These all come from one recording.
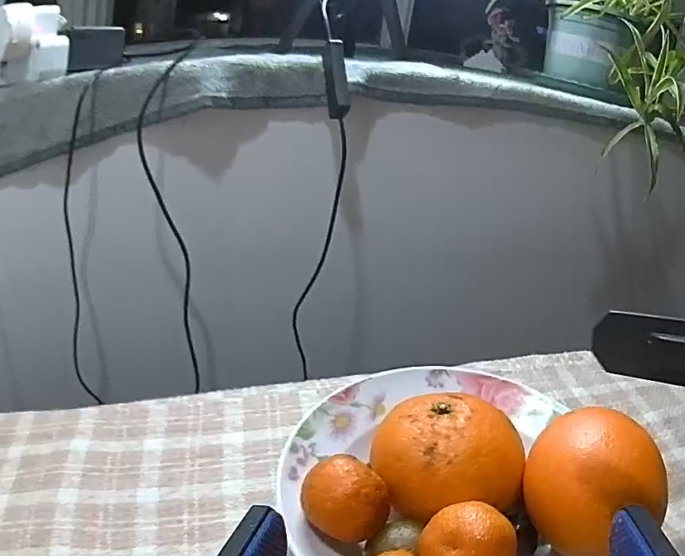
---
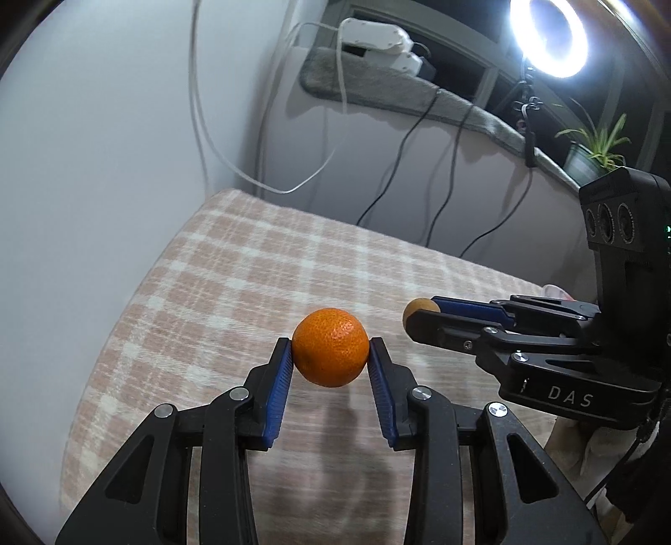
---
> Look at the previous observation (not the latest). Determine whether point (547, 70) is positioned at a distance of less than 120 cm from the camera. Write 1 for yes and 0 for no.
1
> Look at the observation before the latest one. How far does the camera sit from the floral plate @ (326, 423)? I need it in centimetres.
25.6 cm
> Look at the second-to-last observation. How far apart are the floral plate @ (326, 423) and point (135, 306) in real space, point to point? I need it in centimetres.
29.5 cm
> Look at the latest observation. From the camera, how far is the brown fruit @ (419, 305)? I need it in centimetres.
14.6 cm
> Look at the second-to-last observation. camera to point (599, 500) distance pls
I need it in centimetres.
16.1 cm
